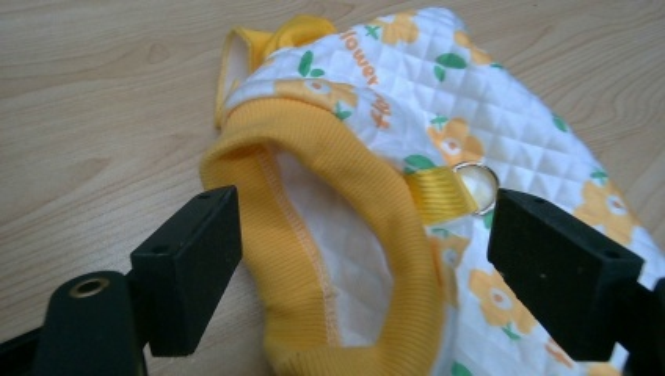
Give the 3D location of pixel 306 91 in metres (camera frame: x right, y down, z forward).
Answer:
(-0.009, -0.034, 0.120)

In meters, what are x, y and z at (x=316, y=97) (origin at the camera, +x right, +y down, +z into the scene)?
(-0.006, -0.032, 0.120)

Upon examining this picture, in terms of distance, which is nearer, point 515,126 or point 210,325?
point 210,325

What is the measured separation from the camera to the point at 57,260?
0.424 feet

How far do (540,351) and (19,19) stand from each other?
0.287 meters

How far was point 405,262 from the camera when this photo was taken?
0.349 ft

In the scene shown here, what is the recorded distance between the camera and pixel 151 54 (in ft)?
0.594

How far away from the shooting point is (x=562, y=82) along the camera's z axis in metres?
0.218

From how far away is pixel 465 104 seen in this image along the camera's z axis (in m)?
0.154

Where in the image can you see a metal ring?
(474, 187)

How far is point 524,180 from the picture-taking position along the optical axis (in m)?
0.146

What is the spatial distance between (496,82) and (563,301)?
0.109m

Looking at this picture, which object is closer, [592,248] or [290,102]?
[592,248]

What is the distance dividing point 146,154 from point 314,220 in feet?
0.289

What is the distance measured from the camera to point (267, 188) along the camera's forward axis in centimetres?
12.5

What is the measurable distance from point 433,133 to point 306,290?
93 mm

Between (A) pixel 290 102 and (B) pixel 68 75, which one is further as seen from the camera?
(B) pixel 68 75

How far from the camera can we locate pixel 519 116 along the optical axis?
147mm
